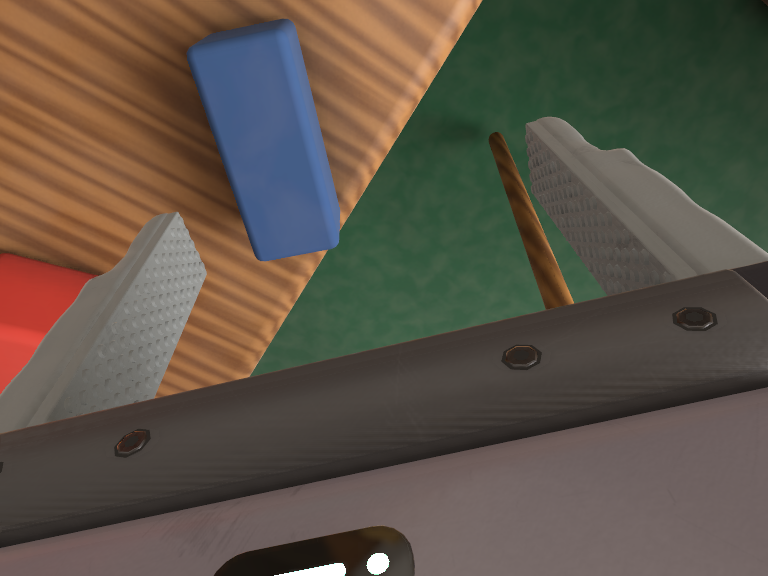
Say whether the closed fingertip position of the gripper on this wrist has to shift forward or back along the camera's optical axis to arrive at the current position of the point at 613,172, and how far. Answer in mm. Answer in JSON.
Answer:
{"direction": "back", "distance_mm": 55}

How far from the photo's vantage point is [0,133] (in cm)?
36.3

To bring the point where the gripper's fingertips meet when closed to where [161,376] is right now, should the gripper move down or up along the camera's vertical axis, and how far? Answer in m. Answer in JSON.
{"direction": "down", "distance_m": 0.050}

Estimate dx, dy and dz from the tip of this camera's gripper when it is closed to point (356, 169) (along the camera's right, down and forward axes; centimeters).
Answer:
(-1.0, -5.3, 20.4)

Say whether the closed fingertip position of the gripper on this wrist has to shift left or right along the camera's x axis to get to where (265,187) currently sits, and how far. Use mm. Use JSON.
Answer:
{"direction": "left", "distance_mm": 60}

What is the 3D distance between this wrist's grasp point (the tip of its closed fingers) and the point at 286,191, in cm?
16.1

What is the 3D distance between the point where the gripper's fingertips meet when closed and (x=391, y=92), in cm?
20.3

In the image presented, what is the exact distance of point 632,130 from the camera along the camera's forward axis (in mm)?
1182

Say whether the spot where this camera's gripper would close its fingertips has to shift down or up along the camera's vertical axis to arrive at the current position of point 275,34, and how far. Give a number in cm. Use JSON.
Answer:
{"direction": "up", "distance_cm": 10.2}

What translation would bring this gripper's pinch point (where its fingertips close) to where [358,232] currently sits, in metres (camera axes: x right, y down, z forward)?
(-0.048, -0.096, 1.088)

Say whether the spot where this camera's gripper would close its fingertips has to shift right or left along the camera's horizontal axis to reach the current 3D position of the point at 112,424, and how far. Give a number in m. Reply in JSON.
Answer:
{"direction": "left", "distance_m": 0.028}

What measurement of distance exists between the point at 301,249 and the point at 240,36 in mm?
124

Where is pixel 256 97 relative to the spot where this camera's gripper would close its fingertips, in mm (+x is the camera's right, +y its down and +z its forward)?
(-60, -75, 123)

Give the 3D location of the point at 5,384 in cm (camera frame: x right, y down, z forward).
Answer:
(-23.9, 6.1, 36.0)

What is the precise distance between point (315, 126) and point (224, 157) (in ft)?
0.19

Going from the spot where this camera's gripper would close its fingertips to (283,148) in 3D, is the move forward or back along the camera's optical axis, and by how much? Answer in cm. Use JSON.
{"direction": "forward", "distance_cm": 13.8}

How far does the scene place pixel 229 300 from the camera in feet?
1.43

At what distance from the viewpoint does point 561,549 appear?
4.7 cm

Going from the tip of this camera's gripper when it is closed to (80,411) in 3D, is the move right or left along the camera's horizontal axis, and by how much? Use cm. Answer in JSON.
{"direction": "left", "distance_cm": 5.1}

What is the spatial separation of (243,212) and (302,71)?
0.290ft
